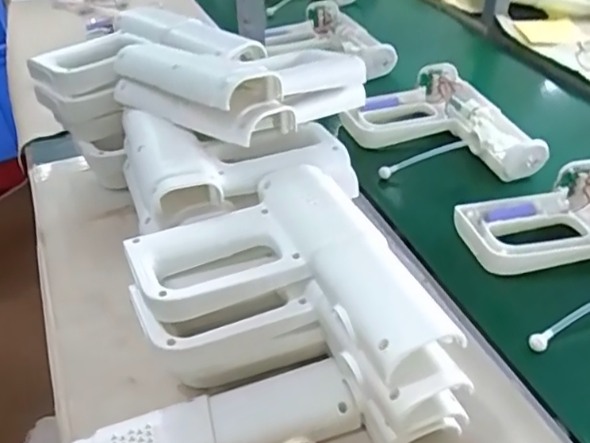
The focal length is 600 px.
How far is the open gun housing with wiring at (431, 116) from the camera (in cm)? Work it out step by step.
Endpoints: (341, 113), (546, 162)
Physical span ~ 26.4 cm
Span in the image = sqrt((546 - 341)**2 + (162 - 113)**2) = 211 px
Depth = focal length * physical span / span in the image = 600 * 26.4 / 211 = 75.1 cm
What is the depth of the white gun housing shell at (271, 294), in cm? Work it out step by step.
Endpoints: (154, 348), (388, 242)
Physical span ~ 18.3 cm
Span in the image = sqrt((388 - 154)**2 + (348 - 242)**2) = 257 px
Depth = focal length * physical span / span in the image = 600 * 18.3 / 257 = 42.7 cm
